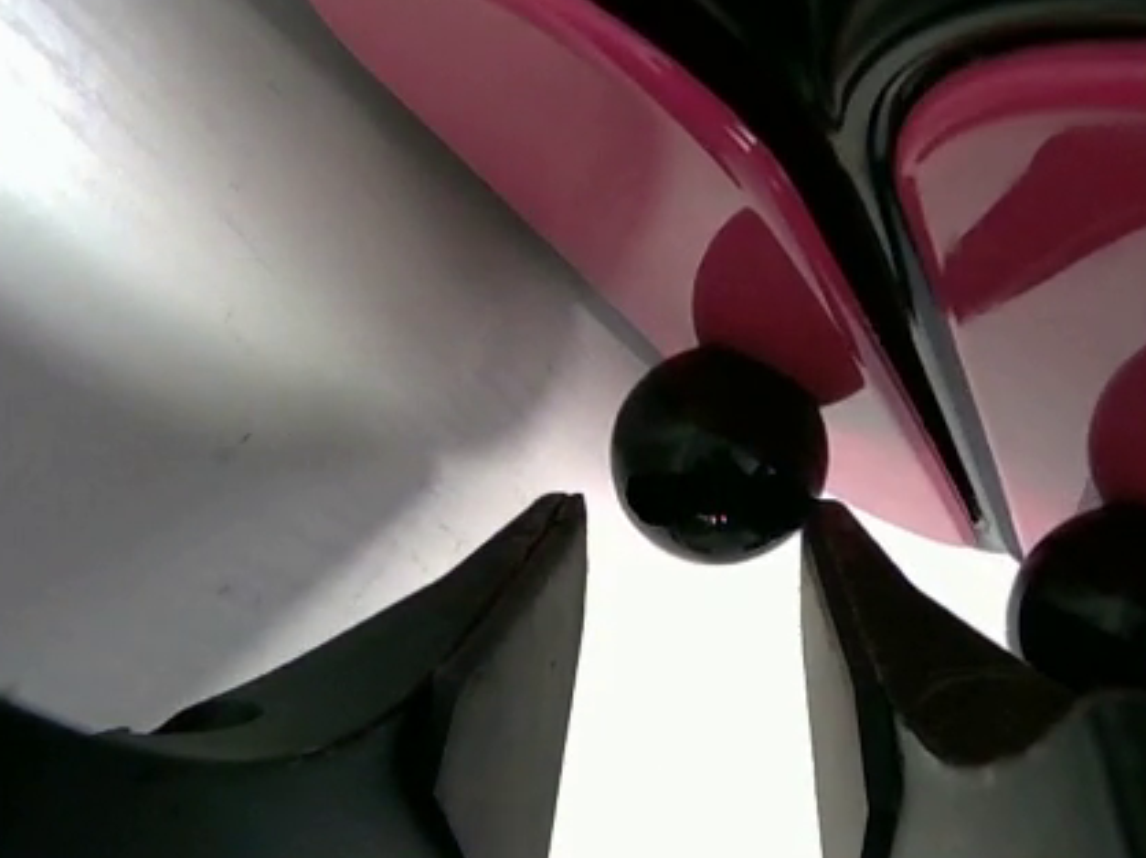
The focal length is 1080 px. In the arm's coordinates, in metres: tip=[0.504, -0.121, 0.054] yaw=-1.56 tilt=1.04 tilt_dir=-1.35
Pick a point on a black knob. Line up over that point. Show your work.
Black knob: pixel (722, 442)
Going straight down, the gripper lands at: (689, 520)
Error right in the image ≈ -0.002 m
Error up in the image ≈ 0.019 m
Image right, in the arm's axes = (cos(yaw), sin(yaw)) = (cos(-1.56), sin(-1.56)) = (0.011, -1.000)
Image up, in the arm's axes = (-sin(yaw), cos(yaw)) = (1.000, 0.011)
Move = error right × image right + error up × image up = -0.002 × (0.011, -1.000) + 0.019 × (1.000, 0.011) = (0.019, 0.002) m
Goal = tip + move = (0.504, -0.121) + (0.019, 0.002) = (0.523, -0.119) m
Distance to move = √(0.019² + 0.002²) = 0.019 m
Lined up already (within 0.02 m)? 0.019 < 0.02, so yes
